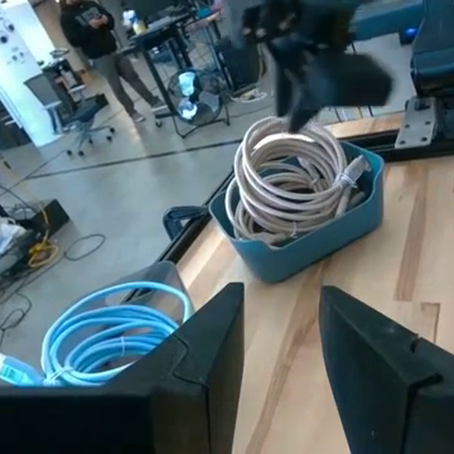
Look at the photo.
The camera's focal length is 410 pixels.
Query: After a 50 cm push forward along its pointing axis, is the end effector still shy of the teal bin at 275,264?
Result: no
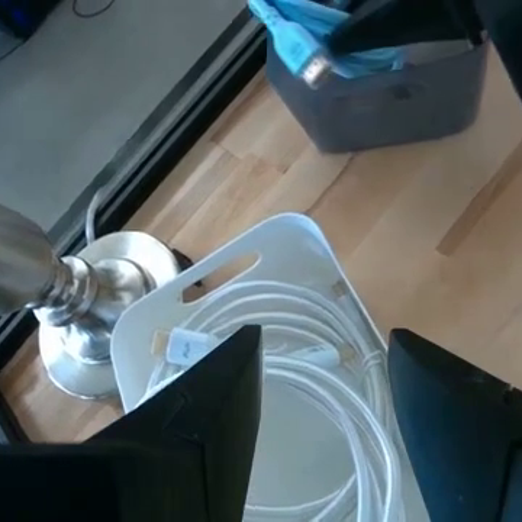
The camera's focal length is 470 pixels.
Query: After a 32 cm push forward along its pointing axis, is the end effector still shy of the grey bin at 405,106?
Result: no
